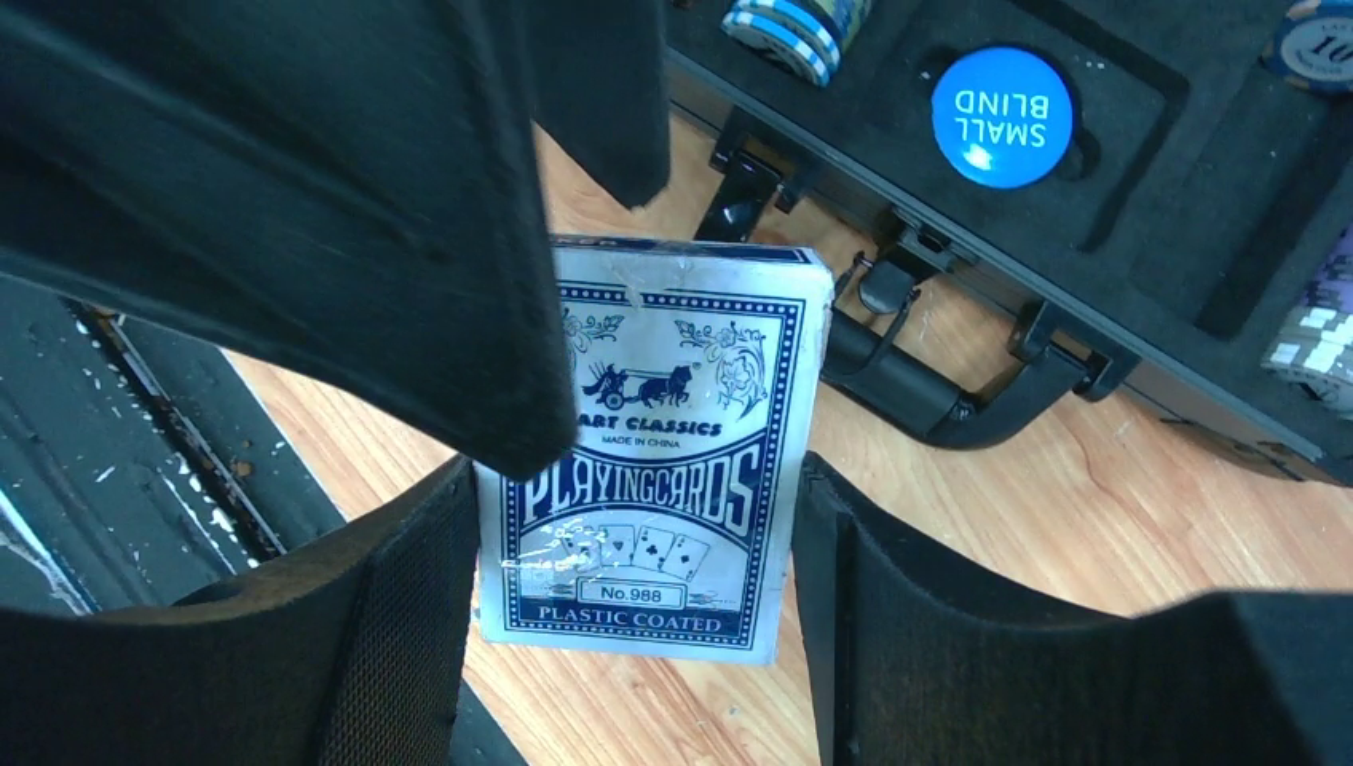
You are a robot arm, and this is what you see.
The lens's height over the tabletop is 11 in.
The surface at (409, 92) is 8 in above the tabletop.
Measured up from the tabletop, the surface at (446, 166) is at 8 in.
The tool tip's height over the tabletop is 5 in.
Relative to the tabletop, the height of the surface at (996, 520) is 0 in.
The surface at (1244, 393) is 2 in above the tabletop.
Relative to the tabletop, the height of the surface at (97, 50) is 9 in.
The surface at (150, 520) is 0 in above the tabletop.
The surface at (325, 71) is 8 in above the tabletop.
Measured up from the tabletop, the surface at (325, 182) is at 8 in.
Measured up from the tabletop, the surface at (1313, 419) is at 2 in.
